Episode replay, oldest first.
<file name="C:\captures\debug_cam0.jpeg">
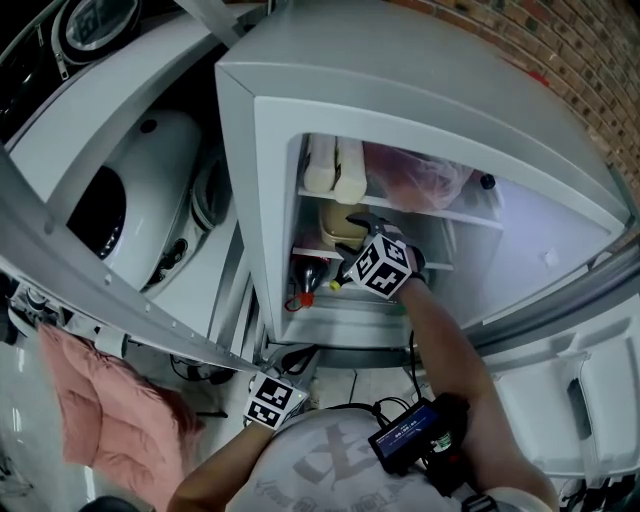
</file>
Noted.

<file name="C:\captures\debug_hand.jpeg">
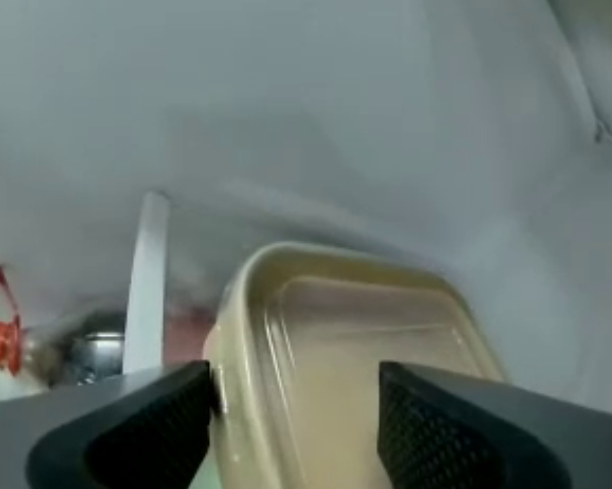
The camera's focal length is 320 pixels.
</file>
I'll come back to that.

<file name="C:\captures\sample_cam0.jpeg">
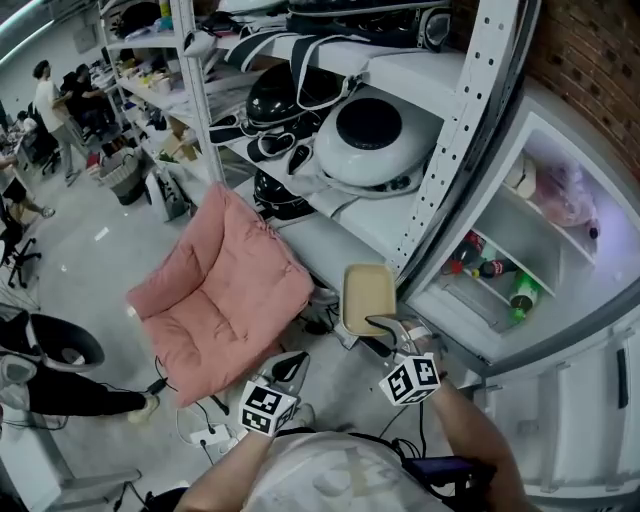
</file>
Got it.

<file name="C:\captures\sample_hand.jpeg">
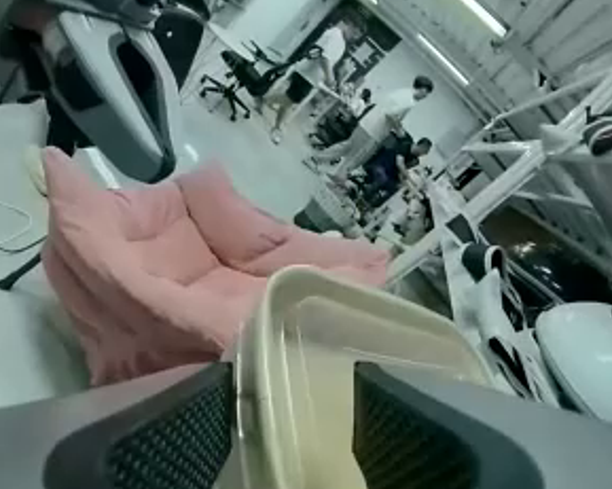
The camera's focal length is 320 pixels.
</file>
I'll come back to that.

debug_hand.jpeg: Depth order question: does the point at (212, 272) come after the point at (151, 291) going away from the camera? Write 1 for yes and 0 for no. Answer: 1
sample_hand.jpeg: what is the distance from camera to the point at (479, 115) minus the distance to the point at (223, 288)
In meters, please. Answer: The point at (479, 115) is farther by 3.225 m.
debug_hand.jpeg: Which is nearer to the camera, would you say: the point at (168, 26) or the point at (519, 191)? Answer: The point at (168, 26), I think.
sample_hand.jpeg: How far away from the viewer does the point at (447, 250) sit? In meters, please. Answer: 0.815 m from the camera.
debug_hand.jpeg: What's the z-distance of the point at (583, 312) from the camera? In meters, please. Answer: It's roughly 0.205 m from the lens.
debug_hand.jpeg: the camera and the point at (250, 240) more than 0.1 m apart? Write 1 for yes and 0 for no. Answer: 1
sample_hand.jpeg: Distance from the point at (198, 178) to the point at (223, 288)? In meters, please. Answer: My estimate is 0.411 m.
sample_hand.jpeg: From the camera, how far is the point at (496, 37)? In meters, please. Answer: The depth is 2.571 m.
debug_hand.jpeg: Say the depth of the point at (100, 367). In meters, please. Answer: I'd say 0.166 m.
